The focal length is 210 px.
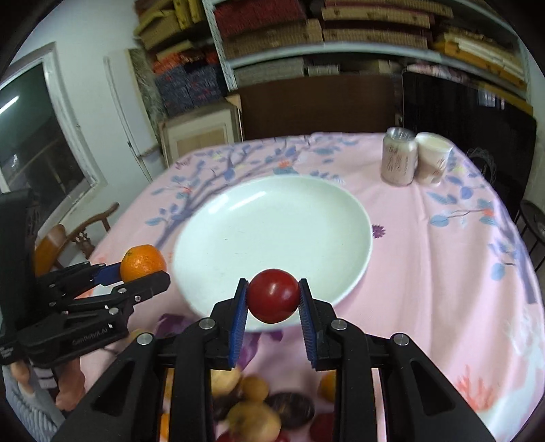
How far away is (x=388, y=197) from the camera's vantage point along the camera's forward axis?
0.31 m

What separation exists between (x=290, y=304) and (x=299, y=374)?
115 mm

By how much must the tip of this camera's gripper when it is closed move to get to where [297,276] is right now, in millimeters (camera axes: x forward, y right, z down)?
(108, 26, 14)

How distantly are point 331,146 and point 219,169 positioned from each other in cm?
28.0

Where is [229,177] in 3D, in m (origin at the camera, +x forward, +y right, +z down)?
(0.451, -0.100, -0.123)

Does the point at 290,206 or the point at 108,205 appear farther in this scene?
the point at 108,205

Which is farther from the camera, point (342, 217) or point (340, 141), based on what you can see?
point (340, 141)

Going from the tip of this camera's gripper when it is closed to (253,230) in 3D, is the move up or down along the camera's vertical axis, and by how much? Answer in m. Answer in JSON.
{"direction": "up", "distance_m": 0.039}

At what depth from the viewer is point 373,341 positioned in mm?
67

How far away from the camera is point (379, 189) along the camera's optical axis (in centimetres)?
32.9

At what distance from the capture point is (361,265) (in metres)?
0.20

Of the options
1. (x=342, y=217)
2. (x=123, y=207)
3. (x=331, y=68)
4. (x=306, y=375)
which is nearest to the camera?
(x=306, y=375)

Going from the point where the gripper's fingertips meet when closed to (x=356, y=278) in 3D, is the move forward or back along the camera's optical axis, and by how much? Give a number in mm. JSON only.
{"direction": "forward", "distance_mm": 58}

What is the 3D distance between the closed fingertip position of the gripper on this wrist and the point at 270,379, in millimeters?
112

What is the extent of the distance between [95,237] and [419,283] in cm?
140.8

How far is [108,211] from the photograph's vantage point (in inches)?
30.43

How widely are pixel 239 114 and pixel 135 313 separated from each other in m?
1.10

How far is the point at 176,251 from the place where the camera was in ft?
0.87

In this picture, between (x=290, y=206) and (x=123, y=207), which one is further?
(x=123, y=207)

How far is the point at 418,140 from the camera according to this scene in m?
0.28

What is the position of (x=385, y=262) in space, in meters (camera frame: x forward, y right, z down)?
(0.230, 0.136, 0.038)

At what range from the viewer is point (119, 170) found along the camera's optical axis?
3.433 ft

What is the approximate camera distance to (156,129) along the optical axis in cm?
122.3

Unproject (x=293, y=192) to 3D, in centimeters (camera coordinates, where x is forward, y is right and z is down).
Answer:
(33.5, 3.2, -6.5)

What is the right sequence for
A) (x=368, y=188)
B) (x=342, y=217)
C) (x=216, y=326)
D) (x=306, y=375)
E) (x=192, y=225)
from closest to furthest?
(x=216, y=326)
(x=306, y=375)
(x=342, y=217)
(x=192, y=225)
(x=368, y=188)

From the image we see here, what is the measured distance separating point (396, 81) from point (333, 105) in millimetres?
368

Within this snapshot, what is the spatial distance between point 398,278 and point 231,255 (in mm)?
216
